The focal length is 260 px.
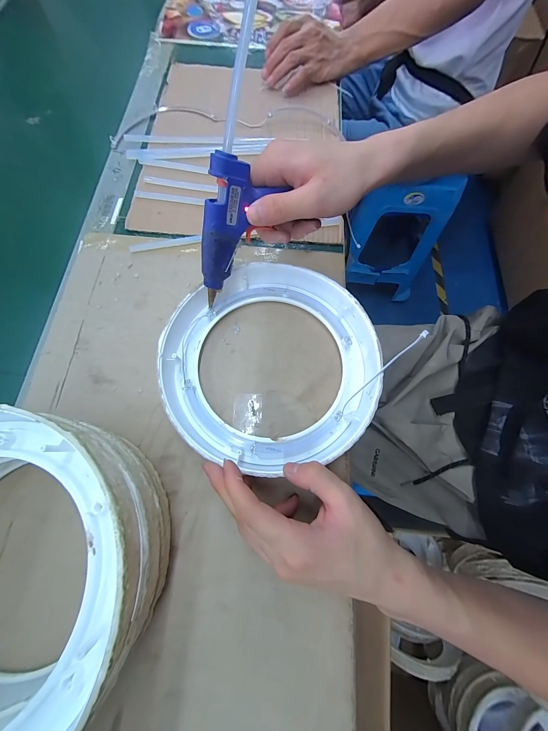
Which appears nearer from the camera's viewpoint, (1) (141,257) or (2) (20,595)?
(2) (20,595)

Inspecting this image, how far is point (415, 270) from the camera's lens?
1045mm

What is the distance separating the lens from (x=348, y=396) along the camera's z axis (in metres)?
0.270

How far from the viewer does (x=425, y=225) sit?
105.5 cm

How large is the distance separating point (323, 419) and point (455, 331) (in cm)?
25.9

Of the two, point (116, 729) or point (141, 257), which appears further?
point (141, 257)

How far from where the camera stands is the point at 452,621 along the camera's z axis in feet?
0.646

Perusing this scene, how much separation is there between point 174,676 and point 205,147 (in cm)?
58.7

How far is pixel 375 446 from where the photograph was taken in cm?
39.5

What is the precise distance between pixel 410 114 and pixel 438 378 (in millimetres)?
651

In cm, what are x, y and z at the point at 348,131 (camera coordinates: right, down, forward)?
(18.3, -57.6, 64.4)

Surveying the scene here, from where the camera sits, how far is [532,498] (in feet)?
0.968

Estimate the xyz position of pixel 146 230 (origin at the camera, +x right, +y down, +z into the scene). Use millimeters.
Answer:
(-164, -174, 336)

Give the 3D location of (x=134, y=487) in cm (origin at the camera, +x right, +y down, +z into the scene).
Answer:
(-9.8, 8.5, 18.3)

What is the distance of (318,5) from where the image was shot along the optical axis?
0.525 m

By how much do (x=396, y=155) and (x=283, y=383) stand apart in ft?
0.735

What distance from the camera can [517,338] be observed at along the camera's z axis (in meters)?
0.341

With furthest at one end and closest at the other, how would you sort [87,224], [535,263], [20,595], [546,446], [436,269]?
[436,269] > [535,263] > [87,224] > [546,446] > [20,595]

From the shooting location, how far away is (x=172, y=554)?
229 mm

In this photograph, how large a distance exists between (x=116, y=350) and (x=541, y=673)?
471 mm

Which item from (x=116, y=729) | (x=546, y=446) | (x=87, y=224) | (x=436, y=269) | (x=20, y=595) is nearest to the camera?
(x=116, y=729)

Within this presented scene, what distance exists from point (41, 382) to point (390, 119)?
890 millimetres

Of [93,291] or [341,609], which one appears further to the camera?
[93,291]
